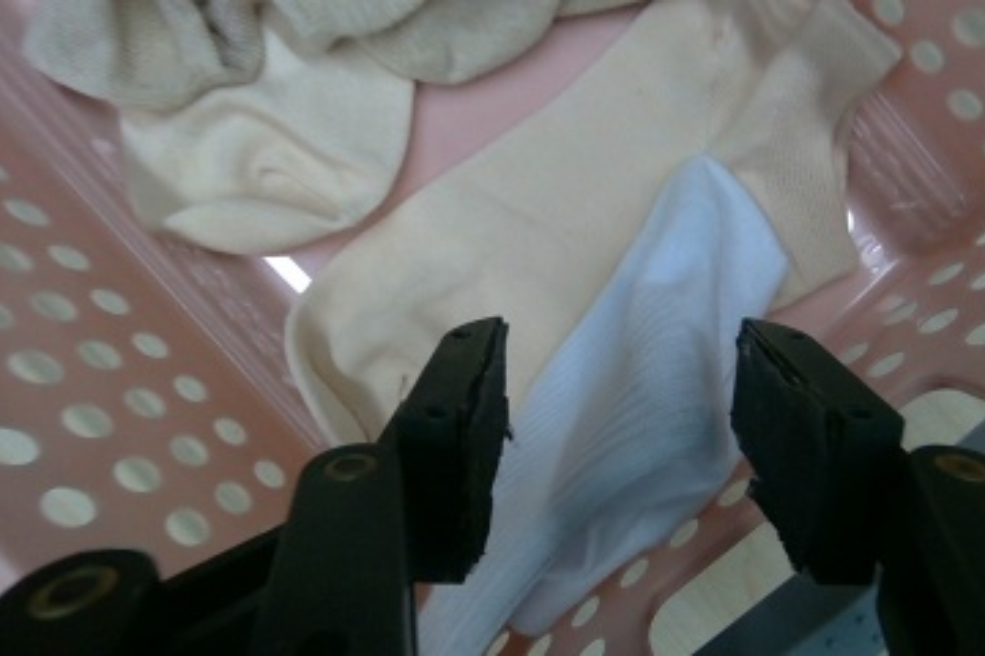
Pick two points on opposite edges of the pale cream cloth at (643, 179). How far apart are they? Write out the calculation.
Actual span: about 15.9 cm
Edges: (293, 309), (852, 103)
Span in the image = sqrt((852 - 293)^2 + (309 - 103)^2) = 596 px
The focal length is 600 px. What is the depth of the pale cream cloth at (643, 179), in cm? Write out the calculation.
Distance = focal length * actual span / span in the image = 600 * 15.9 / 596 = 16.0 cm
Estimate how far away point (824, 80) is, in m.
0.15
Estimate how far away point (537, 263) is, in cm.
16.7
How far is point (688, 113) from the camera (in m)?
0.16
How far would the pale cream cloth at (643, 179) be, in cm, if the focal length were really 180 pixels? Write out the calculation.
Distance = focal length * actual span / span in the image = 180 * 15.9 / 596 = 4.8 cm
